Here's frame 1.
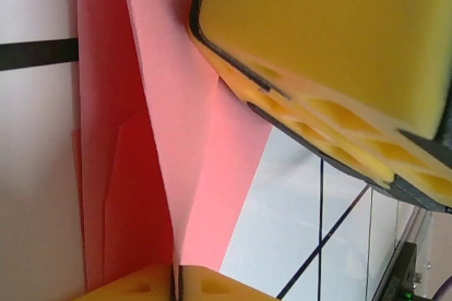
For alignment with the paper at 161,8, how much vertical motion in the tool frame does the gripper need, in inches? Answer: up 2.3
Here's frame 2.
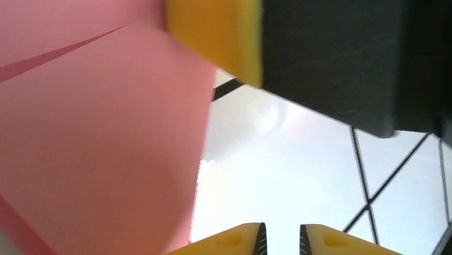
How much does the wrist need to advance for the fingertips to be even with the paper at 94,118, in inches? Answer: 0.6
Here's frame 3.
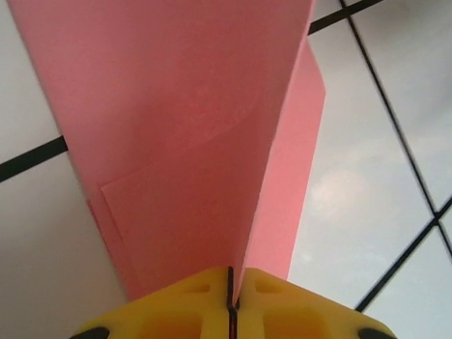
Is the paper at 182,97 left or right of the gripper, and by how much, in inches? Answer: left 0.6
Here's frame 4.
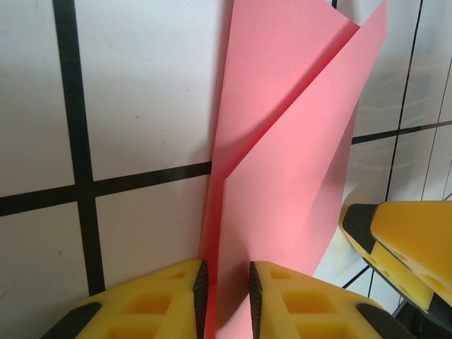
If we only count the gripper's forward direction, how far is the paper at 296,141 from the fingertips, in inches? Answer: 1.3
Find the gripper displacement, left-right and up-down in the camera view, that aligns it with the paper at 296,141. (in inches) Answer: right 1.0; up 1.4
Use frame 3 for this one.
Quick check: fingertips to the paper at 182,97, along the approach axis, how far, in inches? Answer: 1.7
